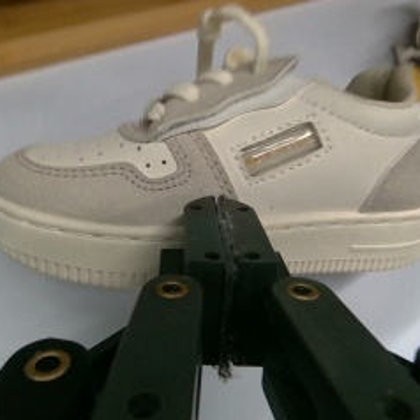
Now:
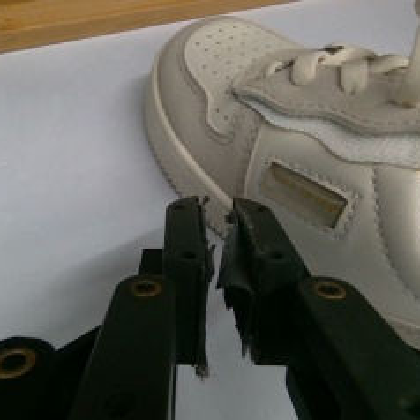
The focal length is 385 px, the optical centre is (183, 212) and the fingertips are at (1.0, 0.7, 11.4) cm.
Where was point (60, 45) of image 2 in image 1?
[43, 70]
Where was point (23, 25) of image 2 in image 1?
[12, 58]
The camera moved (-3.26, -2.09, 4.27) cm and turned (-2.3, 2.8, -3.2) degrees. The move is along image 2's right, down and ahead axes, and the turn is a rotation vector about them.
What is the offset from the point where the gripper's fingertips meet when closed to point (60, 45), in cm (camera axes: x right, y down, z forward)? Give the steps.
Match in image 1: (43, 70)
Lens distortion: small
Corrected for the turn = (43, 70) rotated by (2.3, -2.8, 3.2) degrees = (28, 41)
Parallax in x = 28 - 60 = -32 px
Pixels from centre = 28 - 183 = -155 px
Depth = (focal length × move right - pixels from centre × move ahead) / parallax = (385 × (-3.26) - (-155) × 4.27) / (-32) = (-1255.1 - (-661.85)) / (-32) = -593.25 / (-32) = 18.5 cm
Right of the camera = (x - centre x) × depth / focal length = (60 - 183) × 18.5 / 385 = -5.9 cm
Down from the camera = (y - centre y) × depth / focal length = (45 - 212) × 18.5 / 385 = -8.0 cm
Offset = (right, down, depth) - fingertips = (-5.9, -8.0, 18.5) - (1.0, 0.7, 11.4) = (-6.9, -8.7, 7.1) cm
Is that point where the fingertips would close? no
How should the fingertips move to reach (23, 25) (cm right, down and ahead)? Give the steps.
Match in image 1: (12, 58)
Lens distortion: small
Corrected for the turn = (12, 58) rotated by (2.3, -2.8, 3.2) degrees = (-5, 26)
Parallax in x = -5 - 23 = -28 px
Pixels from centre = -5 - 183 = -188 px
Depth = (focal length × move right - pixels from centre × move ahead) / parallax = (385 × (-3.26) - (-188) × 4.27) / (-28) = (-1255.1 - (-802.76)) / (-28) = -452.34 / (-28) = 16.2 cm
Right of the camera = (x - centre x) × depth / focal length = (23 - 183) × 16.2 / 385 = -6.7 cm
Down from the camera = (y - centre y) × depth / focal length = (25 - 212) × 16.2 / 385 = -7.9 cm
Offset = (right, down, depth) - fingertips = (-6.7, -7.9, 16.2) - (1.0, 0.7, 11.4) = (-7.7, -8.6, 4.8) cm
Is that point where the fingertips would close? no
